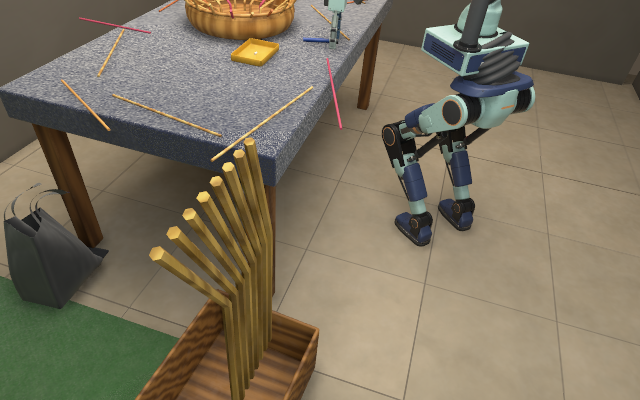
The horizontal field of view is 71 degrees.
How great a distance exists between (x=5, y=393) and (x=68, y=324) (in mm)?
258

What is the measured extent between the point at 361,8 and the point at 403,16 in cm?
158.0

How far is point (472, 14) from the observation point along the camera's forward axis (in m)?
1.340

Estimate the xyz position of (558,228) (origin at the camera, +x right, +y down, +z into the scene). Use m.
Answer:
(1.112, 0.133, 2.090)

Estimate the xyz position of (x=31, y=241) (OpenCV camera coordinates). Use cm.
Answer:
(-89.7, 12.9, 139.3)

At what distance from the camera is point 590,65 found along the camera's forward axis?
3.338 m

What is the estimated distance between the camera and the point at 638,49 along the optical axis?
3180 mm

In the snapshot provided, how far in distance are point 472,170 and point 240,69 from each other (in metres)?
1.410

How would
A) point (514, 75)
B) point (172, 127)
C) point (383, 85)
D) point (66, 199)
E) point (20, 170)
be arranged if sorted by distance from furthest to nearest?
point (383, 85) > point (20, 170) > point (66, 199) > point (514, 75) > point (172, 127)

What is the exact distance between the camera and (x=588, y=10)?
10.270ft

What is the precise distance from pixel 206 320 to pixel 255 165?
30.41 inches

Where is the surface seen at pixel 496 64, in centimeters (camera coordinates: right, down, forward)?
(57.0, -43.8, 144.8)

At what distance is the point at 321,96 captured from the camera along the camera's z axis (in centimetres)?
146.9

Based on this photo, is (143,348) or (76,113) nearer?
(76,113)

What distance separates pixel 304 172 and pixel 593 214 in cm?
143.1

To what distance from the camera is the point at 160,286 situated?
1.689 metres

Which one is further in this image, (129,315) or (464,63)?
(129,315)

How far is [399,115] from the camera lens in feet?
9.141

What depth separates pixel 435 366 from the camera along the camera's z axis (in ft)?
4.978

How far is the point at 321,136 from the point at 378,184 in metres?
0.500

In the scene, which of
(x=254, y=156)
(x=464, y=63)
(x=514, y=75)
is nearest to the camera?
(x=254, y=156)

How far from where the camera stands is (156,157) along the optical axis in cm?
229.3
